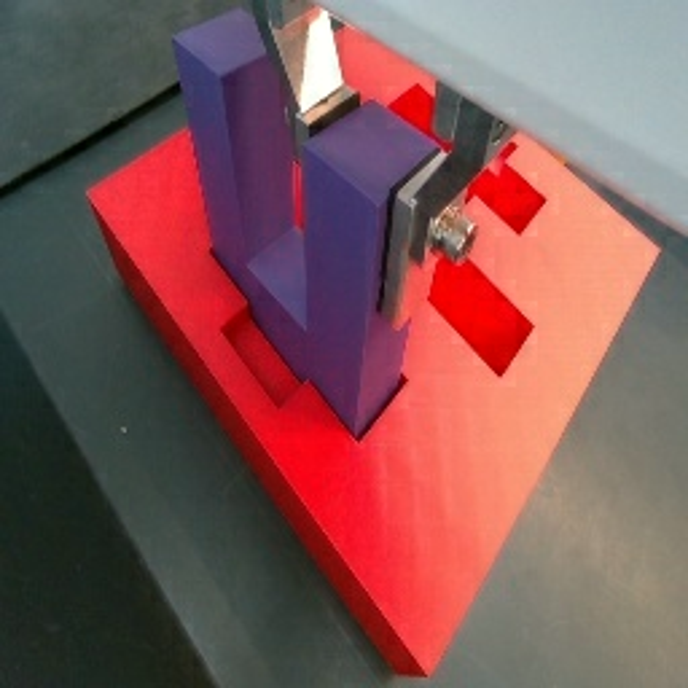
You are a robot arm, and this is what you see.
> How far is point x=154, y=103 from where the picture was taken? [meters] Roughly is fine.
0.32 meters
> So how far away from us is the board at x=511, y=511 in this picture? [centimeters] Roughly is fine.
17 centimeters
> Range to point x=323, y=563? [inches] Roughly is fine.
8 inches
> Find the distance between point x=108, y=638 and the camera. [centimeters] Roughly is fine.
15 centimeters
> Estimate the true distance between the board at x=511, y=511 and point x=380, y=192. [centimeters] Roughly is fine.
12 centimeters
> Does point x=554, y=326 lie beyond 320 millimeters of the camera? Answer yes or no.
no
